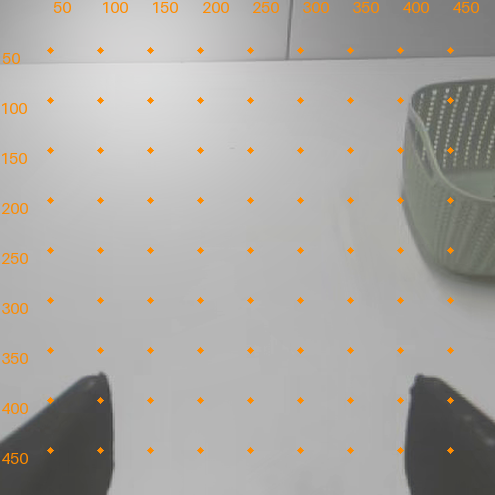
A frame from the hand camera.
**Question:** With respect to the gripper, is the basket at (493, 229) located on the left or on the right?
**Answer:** That's right.

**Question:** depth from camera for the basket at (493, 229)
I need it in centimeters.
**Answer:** The camera is 42.5 cm from the basket at (493, 229).

